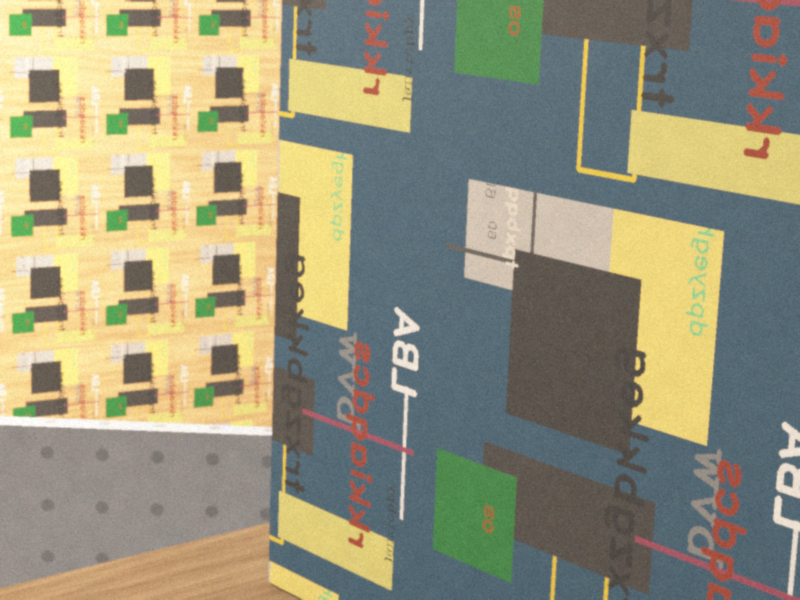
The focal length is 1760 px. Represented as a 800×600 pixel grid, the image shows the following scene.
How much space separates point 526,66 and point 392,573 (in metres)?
0.139

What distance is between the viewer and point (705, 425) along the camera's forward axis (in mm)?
368

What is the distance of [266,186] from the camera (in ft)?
9.933

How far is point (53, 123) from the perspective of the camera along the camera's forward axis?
2819 millimetres

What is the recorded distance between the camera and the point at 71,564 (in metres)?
1.345

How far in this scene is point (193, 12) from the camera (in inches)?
113.98

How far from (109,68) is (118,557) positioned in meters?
1.627

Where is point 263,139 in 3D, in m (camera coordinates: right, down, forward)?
(-0.233, -0.274, 3.006)

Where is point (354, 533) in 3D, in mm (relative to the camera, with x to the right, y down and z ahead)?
(-12, 61, 462)

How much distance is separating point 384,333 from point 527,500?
2.38 inches

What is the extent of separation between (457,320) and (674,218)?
0.073m

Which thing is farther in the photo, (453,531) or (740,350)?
(453,531)

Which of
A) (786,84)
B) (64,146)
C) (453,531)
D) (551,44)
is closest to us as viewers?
(786,84)

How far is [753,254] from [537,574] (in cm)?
10.1

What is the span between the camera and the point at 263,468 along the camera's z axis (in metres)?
1.326

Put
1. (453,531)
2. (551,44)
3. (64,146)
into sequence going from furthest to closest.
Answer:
(64,146) > (453,531) > (551,44)

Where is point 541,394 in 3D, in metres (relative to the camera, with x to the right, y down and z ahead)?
(0.032, 0.022, 0.404)

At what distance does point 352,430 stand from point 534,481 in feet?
0.217

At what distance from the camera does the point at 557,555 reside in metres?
0.406

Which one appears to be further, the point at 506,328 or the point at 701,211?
the point at 506,328

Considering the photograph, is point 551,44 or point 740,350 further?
point 551,44

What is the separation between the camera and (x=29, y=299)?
9.389 feet

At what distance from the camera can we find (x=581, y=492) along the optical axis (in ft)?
1.304
